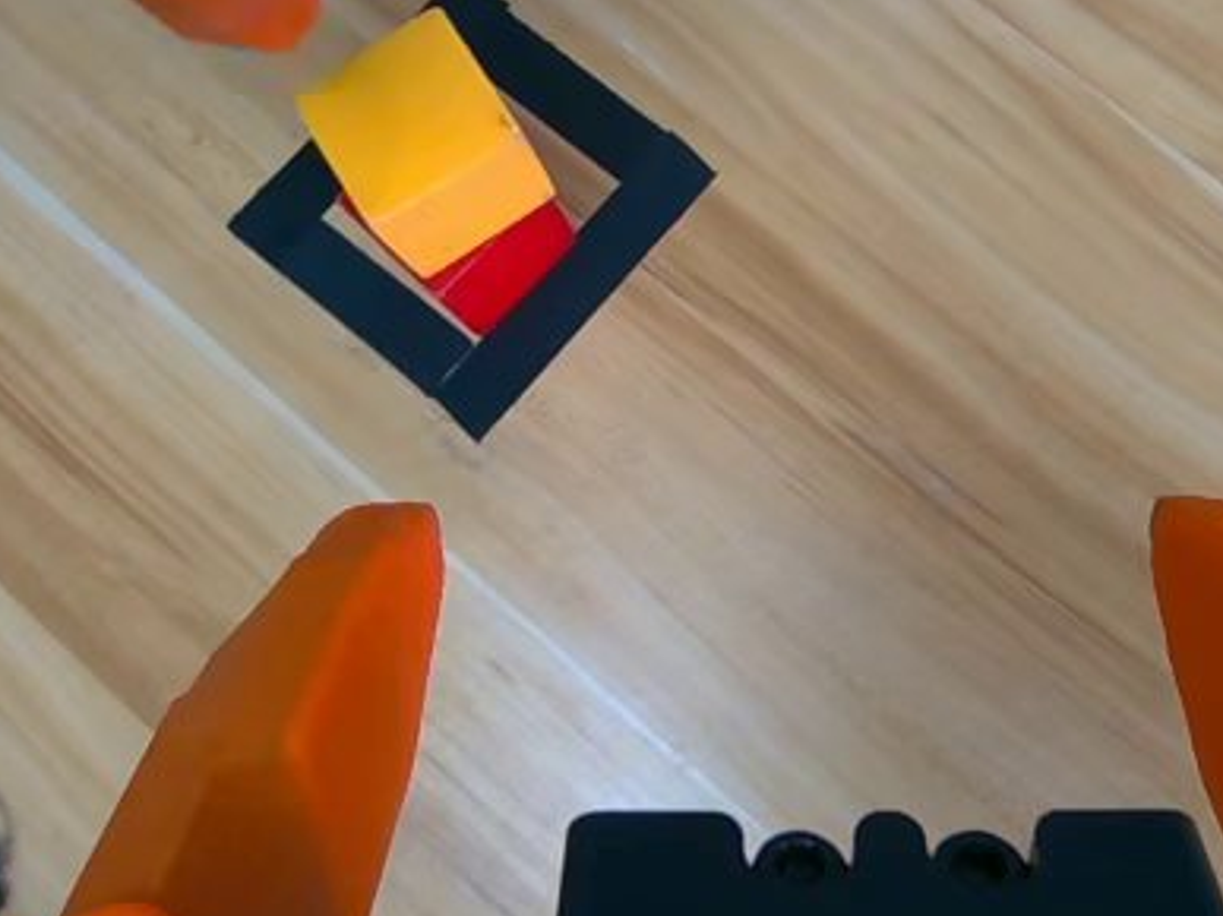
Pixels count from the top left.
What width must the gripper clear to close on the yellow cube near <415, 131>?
Around 4.0 centimeters across.
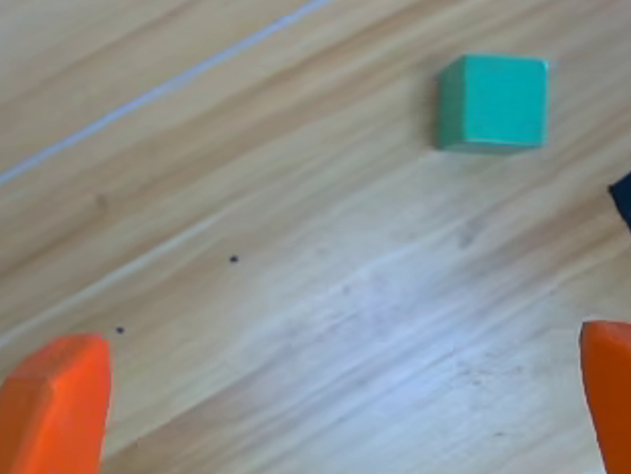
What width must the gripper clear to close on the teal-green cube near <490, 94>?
Around 5.0 centimeters across.
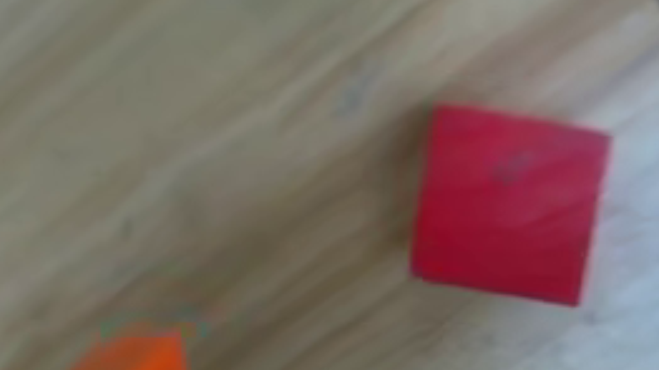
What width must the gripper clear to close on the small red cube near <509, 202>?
Around 3.9 centimeters across.
